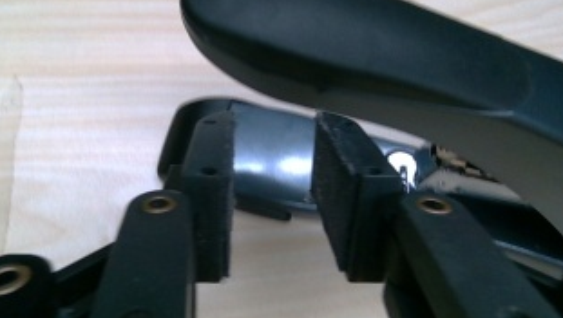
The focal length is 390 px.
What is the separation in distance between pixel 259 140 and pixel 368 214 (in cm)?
9.3

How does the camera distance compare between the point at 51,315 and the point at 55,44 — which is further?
the point at 55,44

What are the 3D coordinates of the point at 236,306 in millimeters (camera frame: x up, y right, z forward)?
(-59, -18, 157)

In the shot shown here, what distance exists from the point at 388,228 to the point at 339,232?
1.1cm

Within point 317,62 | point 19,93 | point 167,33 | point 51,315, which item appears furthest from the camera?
point 167,33

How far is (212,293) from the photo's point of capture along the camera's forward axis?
157 mm

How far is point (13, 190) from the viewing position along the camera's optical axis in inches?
6.26

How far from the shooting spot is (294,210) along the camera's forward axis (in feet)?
0.563

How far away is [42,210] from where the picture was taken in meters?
0.158

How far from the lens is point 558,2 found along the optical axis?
277 mm

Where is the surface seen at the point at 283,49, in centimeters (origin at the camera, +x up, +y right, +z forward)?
(2.8, 0.0, 9.9)

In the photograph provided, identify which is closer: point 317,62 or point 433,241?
point 433,241

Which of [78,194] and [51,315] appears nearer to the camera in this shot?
[51,315]

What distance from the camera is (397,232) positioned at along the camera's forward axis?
0.258ft

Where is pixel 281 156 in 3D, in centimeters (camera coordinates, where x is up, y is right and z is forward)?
(0.1, 0.0, 17.0)

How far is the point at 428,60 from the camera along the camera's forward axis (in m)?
0.093

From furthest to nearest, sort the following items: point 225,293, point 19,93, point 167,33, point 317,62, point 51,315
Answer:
point 167,33
point 19,93
point 225,293
point 317,62
point 51,315

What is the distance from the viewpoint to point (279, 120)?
173 millimetres

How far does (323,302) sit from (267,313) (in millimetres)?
24

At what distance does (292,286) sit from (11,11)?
0.203 metres

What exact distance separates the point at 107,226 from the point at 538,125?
0.152 m

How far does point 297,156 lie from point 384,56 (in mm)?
83

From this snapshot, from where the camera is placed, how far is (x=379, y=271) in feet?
0.289
